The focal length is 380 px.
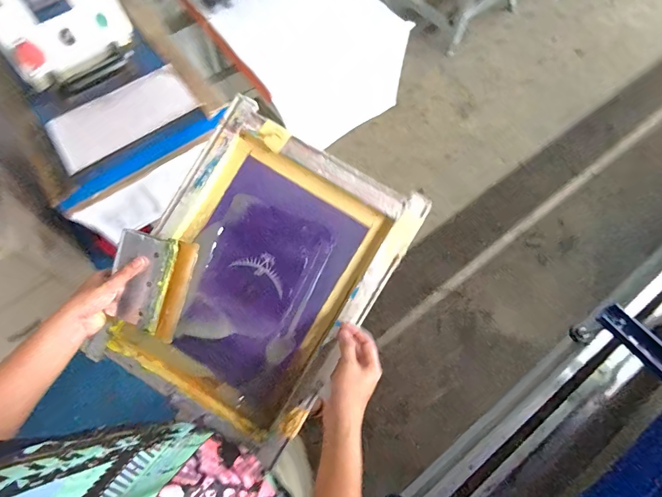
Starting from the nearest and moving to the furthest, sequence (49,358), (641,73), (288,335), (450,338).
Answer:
(49,358) < (288,335) < (450,338) < (641,73)

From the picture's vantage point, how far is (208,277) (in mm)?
641

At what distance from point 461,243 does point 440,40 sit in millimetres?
1189

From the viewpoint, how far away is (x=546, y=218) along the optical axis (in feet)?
5.826

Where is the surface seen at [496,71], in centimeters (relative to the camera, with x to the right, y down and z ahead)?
(90.5, -98.1, 220.6)

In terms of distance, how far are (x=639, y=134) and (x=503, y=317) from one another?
1254mm

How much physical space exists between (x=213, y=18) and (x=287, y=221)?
28.30 inches

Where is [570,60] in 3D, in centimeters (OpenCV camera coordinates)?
(124.0, -98.5, 211.8)

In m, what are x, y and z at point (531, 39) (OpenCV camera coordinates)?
(1.052, -1.108, 2.129)

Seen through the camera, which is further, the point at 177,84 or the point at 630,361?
the point at 177,84

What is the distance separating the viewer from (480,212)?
1.770 m

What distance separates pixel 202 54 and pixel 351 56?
835 mm

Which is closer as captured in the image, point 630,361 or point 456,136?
point 630,361

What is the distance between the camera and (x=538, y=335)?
4.697 ft

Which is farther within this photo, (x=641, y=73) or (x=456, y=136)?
(x=641, y=73)

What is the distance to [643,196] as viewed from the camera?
1623 mm

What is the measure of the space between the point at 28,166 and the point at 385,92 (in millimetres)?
1242

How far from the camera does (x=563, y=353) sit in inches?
28.50

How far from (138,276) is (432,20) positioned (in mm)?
2206

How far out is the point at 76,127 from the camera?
76.7 cm

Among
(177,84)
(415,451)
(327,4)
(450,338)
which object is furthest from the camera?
(450,338)

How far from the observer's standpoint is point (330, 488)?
0.452 meters

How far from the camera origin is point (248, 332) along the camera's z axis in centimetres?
64.2
